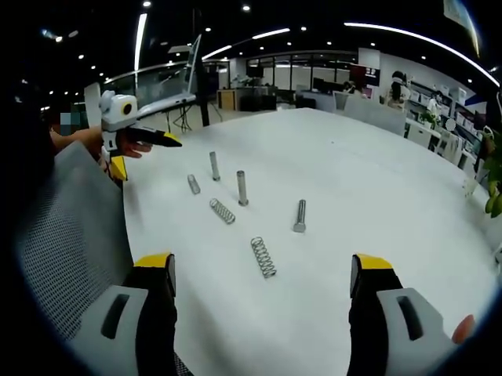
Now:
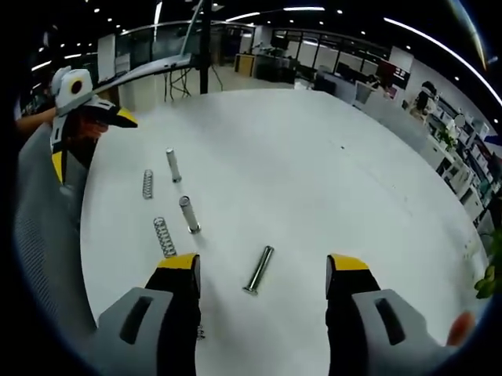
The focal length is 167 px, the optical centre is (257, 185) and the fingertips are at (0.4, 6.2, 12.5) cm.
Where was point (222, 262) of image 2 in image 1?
[270, 221]
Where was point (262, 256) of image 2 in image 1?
[300, 205]
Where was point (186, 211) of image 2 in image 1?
[241, 182]
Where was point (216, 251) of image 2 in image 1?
[263, 215]
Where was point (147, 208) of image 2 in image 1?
[198, 200]
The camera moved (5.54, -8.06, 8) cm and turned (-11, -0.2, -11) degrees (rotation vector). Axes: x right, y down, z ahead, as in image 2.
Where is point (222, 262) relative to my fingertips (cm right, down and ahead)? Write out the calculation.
Match in image 1: (270, 221)
Lens distortion: too large to triangulate
Estimated depth ≈ 16.6 cm
Right of the camera ≈ -3.9 cm
Down from the camera ≈ 8.5 cm
From the fingertips = (right, down, depth) − fingertips = (-3.9, 8.5, 16.6) − (0.4, 6.2, 12.5) = (-4.3, 2.3, 4.1) cm
Is that point where the fingertips would close? no
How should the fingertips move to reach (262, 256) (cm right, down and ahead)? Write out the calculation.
Match in image 1: (300, 205)
Lens distortion: small
With the camera's turn undone = (300, 205) rotated by (11, 0.2, 11) degrees = (299, 181)
Shift in y = 181 − 256 = -75 px
Pixels from centre = 181 − 185 = -4 px
Depth = (focal length × move down − pixels from centre × move ahead) / shift = (167 × (-8.06) − (-4) × 8) / (-75) = (-1346.02 − (-32)) / (-75) = -1314.02 / (-75) = 17.5 cm
Right of the camera ≈ 0.6 cm
Down from the camera ≈ 8.0 cm
From the fingertips = (right, down, depth) − fingertips = (0.6, 8.0, 17.5) − (0.4, 6.2, 12.5) = (0.2, 1.8, 5.0) cm
Is that point where the fingertips would close? no
